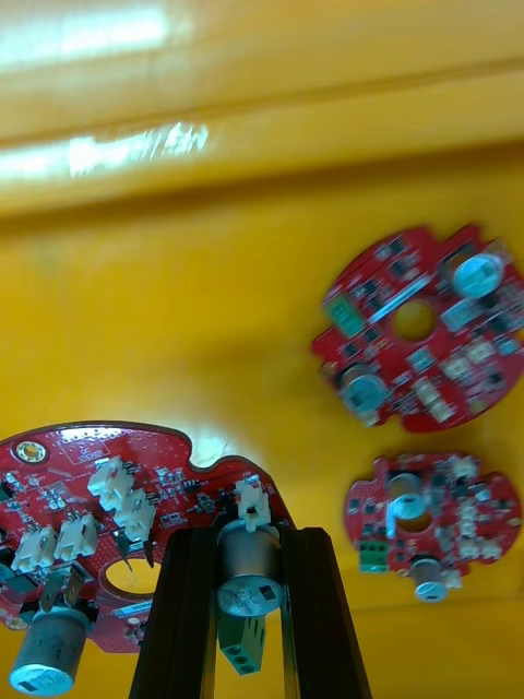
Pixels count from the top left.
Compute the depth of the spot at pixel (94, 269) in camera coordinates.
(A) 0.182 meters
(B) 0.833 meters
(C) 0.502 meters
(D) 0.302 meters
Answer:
A
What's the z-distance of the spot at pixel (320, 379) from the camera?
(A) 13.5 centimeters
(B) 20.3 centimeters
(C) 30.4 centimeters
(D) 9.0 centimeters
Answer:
B
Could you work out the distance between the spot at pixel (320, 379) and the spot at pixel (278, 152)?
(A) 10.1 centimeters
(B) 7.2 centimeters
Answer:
A
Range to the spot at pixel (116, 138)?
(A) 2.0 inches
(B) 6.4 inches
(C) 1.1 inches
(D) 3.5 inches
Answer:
B
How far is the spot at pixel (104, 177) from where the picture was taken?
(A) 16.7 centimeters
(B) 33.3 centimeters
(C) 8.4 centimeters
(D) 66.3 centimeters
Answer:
A
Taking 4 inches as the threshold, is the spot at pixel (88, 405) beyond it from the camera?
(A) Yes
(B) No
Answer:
A
